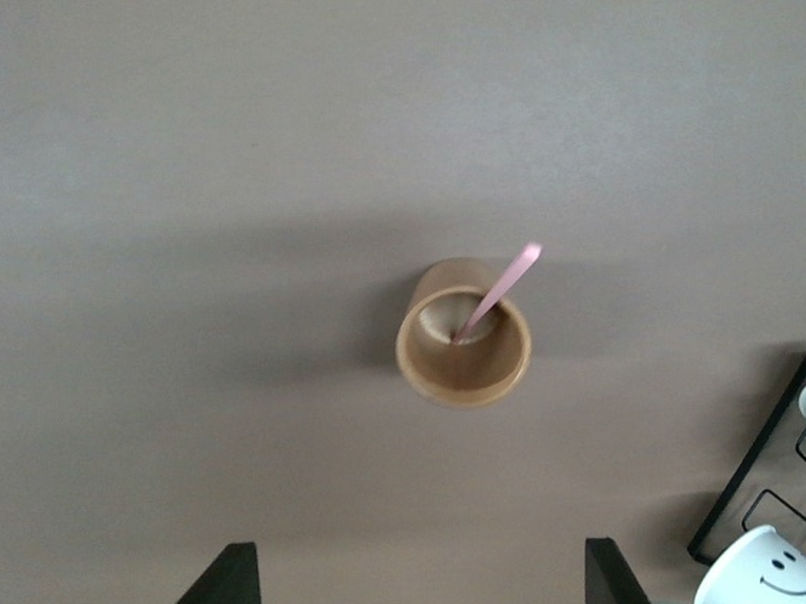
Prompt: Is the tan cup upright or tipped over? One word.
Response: Upright

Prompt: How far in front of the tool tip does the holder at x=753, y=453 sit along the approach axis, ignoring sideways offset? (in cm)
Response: 33.3 cm

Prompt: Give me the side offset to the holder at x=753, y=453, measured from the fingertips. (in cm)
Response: 28.2 cm to the right

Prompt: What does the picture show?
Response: A view from above of a tan cup holding a pink stick on a plain surface, with part of a black rack and a white smiley-face cup at the lower right.

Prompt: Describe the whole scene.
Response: A tan cylindrical cup with a pink stick leaning inside it stands on a plain greyish surface. At the lower right, a black rack is partly in view along with a white cup that has a smiley face on it. Two dark gripper fingertips show at the bottom edge.

